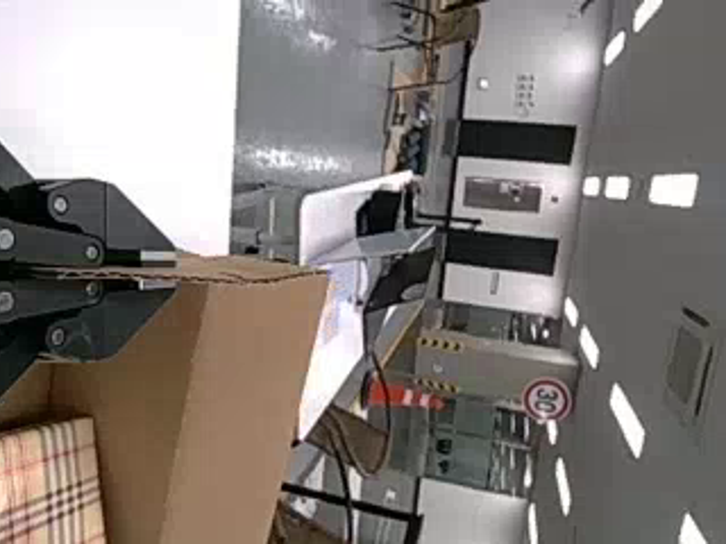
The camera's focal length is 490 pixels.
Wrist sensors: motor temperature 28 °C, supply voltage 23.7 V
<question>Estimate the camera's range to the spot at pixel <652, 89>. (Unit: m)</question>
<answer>5.70 meters.</answer>
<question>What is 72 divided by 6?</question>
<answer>72 divided by 6 is 12.</answer>
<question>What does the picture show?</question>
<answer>A sideways view of an indoor workspace, with a black gripper at the edge of an open cardboard box that has a plaid item inside.</answer>
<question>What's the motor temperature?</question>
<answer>The motor temperature is 28 °C.</answer>
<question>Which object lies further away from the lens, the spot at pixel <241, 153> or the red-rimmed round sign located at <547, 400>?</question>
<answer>The red-rimmed round sign located at <547, 400>.</answer>
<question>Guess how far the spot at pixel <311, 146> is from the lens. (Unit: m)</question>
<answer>3.04 meters.</answer>
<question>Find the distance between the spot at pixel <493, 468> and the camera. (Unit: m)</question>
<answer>11.47 meters.</answer>
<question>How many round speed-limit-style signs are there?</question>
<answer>Just one</answer>
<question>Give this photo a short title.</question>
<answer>Gripper holding a cardboard box flap</answer>
